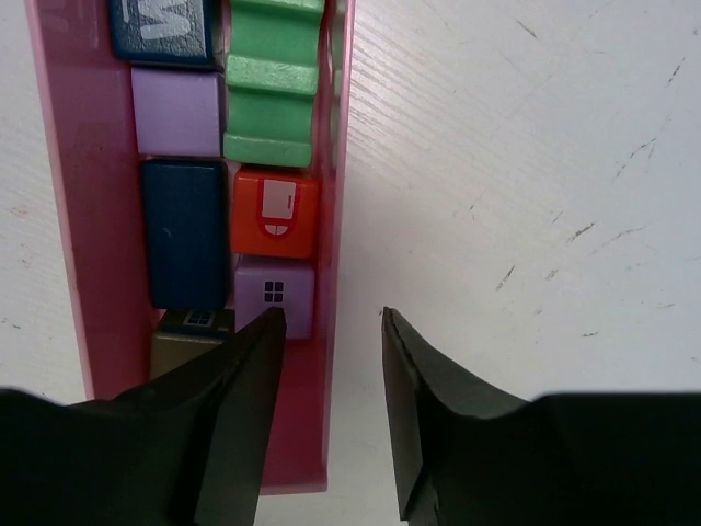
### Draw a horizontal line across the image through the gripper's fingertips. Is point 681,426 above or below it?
below

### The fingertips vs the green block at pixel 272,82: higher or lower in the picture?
lower

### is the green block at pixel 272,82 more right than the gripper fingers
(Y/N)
N

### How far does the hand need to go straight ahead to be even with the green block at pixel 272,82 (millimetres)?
54 mm

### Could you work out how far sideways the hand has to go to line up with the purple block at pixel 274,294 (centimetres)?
left by 2.3 cm

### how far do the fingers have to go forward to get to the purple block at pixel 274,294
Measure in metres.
0.014 m

